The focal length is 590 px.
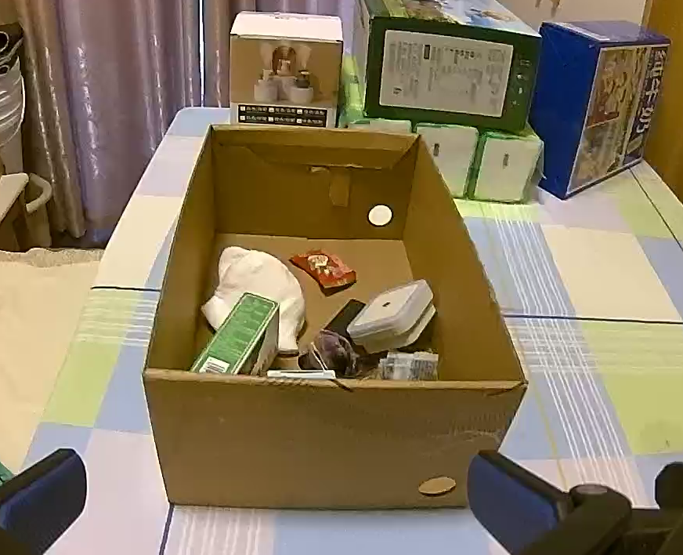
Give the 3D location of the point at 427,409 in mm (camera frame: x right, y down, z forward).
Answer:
(48, 72, 316)

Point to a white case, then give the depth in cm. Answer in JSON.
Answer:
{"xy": [391, 314], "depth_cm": 47.3}

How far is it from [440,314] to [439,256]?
0.053 m

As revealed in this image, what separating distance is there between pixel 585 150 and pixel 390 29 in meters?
0.322

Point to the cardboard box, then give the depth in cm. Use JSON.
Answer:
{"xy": [334, 442], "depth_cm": 32.8}

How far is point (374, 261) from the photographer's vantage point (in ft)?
2.001

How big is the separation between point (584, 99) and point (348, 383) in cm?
56.7

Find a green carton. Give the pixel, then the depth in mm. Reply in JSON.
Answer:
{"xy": [238, 335], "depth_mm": 415}

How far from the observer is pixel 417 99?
0.663m

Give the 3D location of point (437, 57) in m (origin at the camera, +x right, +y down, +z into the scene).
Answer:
(0.113, -0.251, 0.632)

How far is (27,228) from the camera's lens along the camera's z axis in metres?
1.451

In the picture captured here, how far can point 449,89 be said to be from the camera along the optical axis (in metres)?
0.655

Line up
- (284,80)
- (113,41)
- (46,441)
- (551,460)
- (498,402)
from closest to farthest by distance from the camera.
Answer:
(498,402) → (46,441) → (551,460) → (284,80) → (113,41)

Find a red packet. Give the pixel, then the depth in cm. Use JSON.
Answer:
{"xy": [323, 268], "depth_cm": 57.2}

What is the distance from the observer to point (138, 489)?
372 mm

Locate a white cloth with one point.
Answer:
[259,284]

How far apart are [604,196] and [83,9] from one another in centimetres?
146.5

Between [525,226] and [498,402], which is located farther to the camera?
[525,226]

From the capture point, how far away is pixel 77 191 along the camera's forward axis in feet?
5.863

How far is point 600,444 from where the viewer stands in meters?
0.446

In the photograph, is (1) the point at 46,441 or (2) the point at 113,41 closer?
(1) the point at 46,441

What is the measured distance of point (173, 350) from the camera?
380 millimetres
